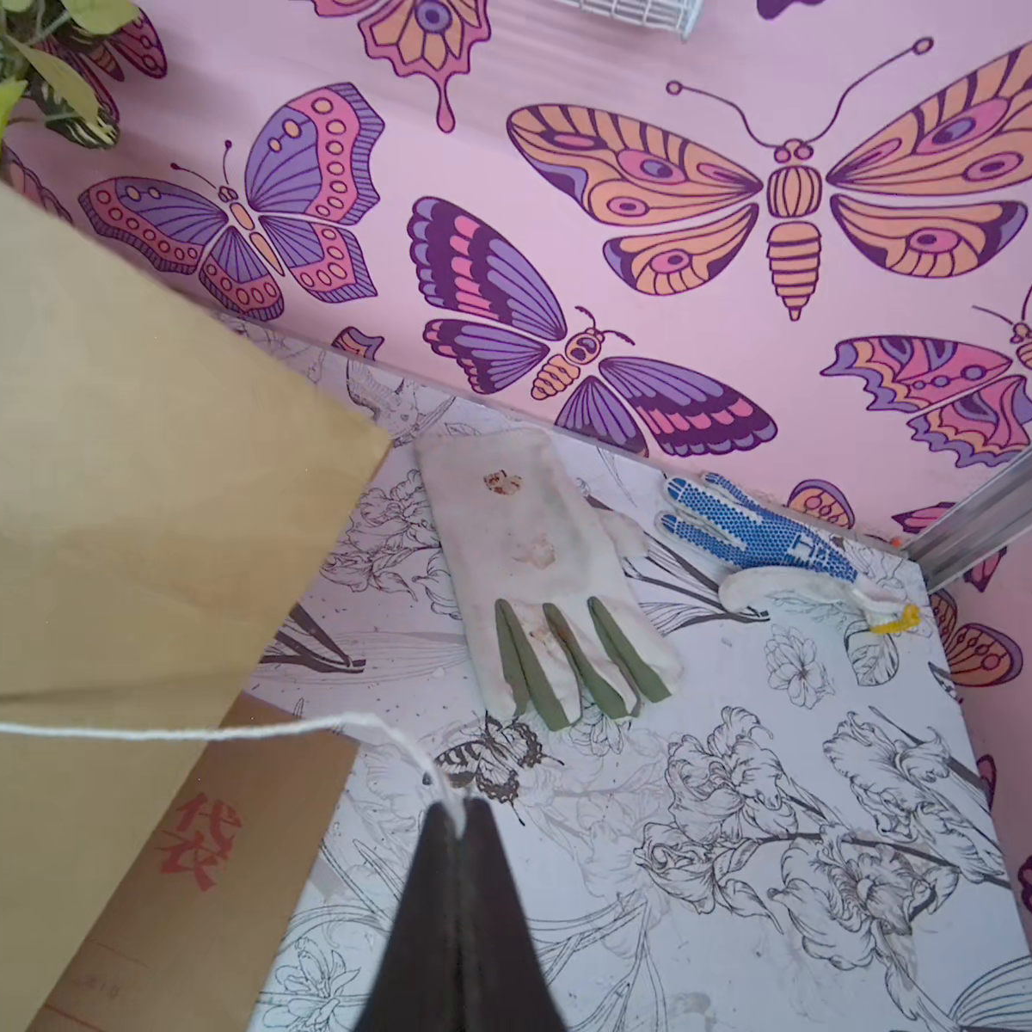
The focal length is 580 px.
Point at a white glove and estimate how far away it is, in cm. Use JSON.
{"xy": [559, 632], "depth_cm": 42.8}
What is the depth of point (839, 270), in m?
0.439
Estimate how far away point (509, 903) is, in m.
0.072
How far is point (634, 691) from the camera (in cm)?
40.6
